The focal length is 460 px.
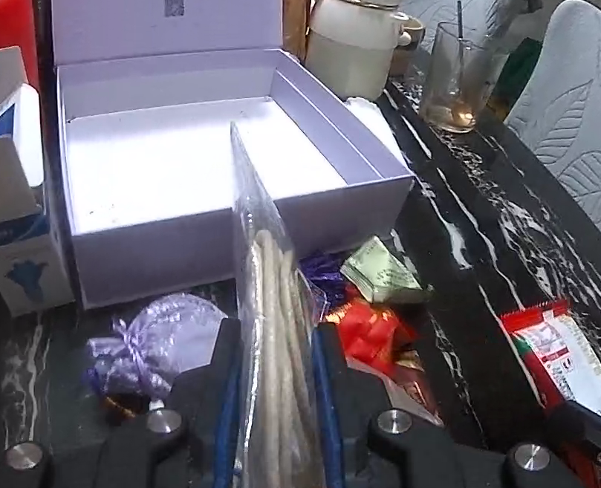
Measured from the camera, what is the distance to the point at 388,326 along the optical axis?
0.233 metres

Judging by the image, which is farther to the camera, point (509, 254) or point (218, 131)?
point (218, 131)

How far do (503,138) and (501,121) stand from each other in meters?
0.054

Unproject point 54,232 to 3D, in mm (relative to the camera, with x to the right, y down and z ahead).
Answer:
(-128, -5, 213)

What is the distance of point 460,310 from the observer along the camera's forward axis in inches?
11.84

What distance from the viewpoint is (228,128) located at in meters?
0.402

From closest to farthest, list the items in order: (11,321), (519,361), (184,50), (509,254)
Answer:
(519,361)
(11,321)
(509,254)
(184,50)

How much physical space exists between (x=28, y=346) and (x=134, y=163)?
0.580 ft

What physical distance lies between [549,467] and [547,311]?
0.180 meters

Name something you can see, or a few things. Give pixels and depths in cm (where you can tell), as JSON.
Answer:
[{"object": "glass", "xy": [457, 81]}, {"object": "clear plastic bag", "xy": [275, 299]}, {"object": "open lilac box", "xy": [201, 159], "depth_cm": 36.2}, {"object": "white jug", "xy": [353, 26], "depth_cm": 41.1}]

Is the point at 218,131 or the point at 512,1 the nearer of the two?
the point at 218,131

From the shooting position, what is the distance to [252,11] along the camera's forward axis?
397 mm

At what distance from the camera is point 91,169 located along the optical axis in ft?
1.074

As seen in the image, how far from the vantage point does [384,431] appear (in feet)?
0.256

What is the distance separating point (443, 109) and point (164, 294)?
37.0 cm

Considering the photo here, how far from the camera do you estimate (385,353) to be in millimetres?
228

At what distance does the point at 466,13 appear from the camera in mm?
662

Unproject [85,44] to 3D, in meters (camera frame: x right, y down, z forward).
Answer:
(-0.185, -0.172, 0.337)
